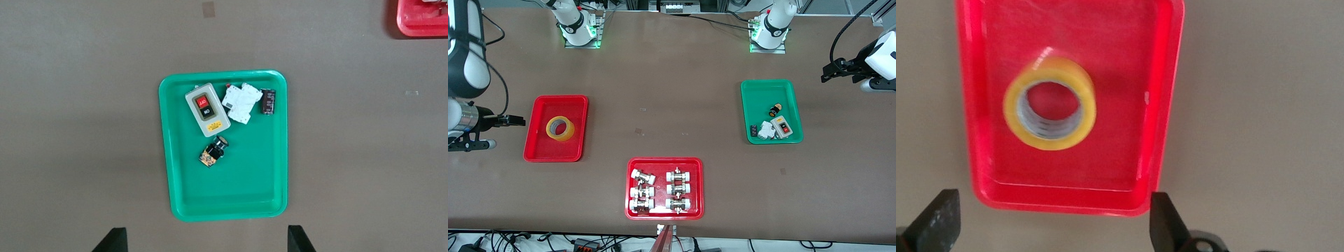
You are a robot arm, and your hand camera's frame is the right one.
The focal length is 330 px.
Q1. Verify: TCP axis passes within 51mm of the tape seen at (1049, 104).
A1. yep

Q2. Still short of the tape seen at (1049, 104) after the jaws advance 200mm straight ahead?
A2. yep

